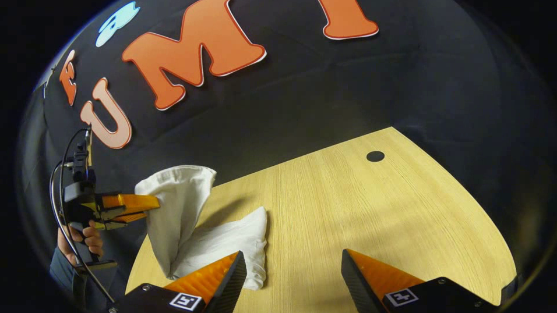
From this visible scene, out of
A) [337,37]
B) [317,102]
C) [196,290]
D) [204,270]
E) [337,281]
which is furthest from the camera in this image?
[317,102]

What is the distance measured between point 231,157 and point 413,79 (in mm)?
650

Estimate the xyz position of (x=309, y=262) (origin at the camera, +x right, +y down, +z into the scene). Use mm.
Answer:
(58, 229, 298)

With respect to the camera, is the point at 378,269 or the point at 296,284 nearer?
the point at 378,269

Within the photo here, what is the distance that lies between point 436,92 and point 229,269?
1.966ft

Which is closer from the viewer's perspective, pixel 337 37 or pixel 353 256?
pixel 353 256

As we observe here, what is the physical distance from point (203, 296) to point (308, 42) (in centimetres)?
52.2

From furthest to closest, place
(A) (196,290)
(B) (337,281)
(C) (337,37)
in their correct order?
(C) (337,37)
(B) (337,281)
(A) (196,290)

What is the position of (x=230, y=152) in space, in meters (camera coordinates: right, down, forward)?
(-0.160, -0.016, 0.608)

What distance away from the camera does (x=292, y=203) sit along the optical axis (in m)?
0.464

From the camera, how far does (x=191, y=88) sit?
0.444m

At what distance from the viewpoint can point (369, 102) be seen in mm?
492

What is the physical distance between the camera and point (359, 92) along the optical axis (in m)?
0.470

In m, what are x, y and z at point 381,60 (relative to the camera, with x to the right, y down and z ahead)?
(0.273, -0.311, 0.390)

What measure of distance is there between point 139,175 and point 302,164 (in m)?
0.691

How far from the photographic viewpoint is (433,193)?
0.287 m

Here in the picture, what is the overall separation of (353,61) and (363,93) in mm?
114

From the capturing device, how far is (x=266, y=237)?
0.404m

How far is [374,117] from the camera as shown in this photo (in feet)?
1.727

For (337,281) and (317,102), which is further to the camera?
(317,102)

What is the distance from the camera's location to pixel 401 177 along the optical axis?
0.367 metres

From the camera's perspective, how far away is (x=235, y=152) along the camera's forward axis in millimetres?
609

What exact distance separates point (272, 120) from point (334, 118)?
0.186 meters
